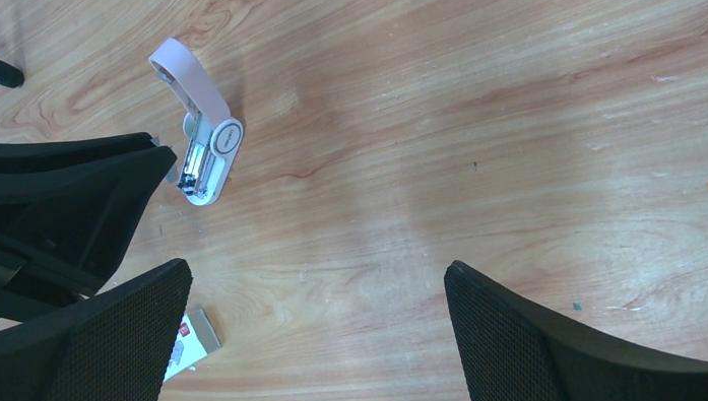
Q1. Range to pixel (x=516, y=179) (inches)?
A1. 8.5 inches.

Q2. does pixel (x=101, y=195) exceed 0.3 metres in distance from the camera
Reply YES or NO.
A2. NO.

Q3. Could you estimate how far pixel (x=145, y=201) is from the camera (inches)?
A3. 9.1 inches.

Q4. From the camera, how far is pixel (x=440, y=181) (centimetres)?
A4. 23.1 centimetres.

